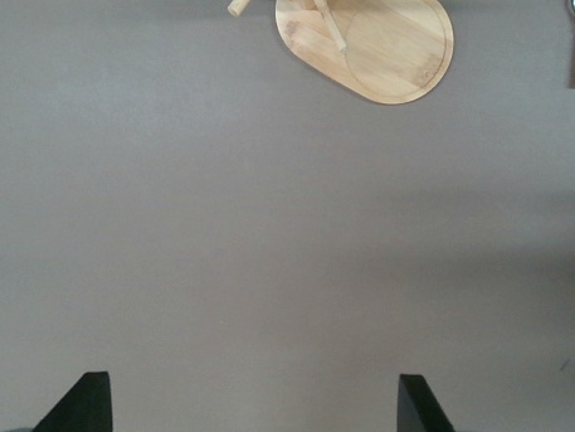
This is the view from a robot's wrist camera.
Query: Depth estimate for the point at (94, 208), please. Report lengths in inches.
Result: 25 in
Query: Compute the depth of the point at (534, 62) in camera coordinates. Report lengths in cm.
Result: 58 cm
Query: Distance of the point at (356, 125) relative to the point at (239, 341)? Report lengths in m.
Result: 0.32 m
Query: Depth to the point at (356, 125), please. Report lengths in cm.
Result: 60 cm
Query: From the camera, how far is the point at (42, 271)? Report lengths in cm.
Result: 65 cm
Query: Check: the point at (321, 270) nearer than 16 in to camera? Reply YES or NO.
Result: NO
